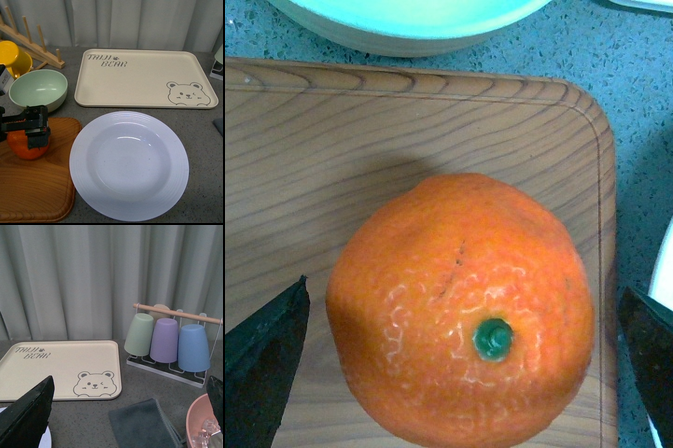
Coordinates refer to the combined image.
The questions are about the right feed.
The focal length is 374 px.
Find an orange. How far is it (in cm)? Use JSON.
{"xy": [455, 281], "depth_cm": 7.5}
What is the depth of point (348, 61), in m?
0.15
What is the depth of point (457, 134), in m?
0.15
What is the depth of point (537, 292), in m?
0.08
